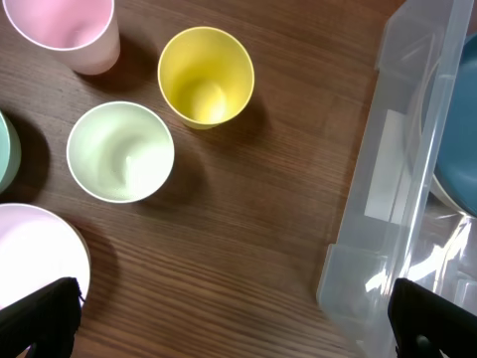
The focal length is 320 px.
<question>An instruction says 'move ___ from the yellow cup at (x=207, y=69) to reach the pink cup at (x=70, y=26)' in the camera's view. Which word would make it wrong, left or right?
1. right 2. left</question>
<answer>1</answer>
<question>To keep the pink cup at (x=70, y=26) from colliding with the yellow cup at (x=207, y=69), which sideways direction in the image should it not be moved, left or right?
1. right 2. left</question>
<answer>1</answer>
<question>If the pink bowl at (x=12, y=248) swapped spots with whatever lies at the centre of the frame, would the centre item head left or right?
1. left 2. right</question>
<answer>1</answer>
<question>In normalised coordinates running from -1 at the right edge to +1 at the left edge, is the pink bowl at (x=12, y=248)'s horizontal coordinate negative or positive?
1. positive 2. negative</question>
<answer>1</answer>
